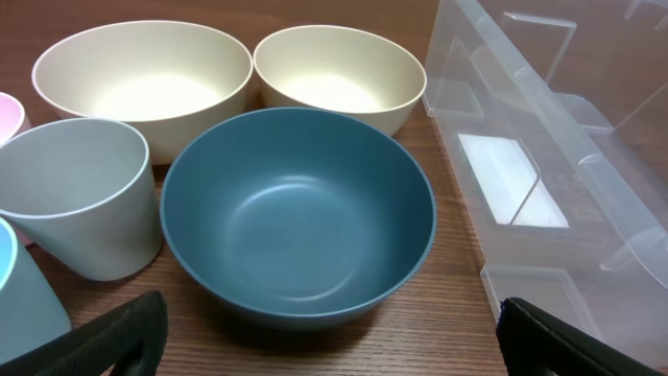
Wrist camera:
How far in front of the tool tip does the blue bowl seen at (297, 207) sit along the approach axis, ignoring sideways offset in cm? A rough figure will do. Answer: 17 centimetres
Should you shift left or right to be lined up with the blue bowl? Answer: left
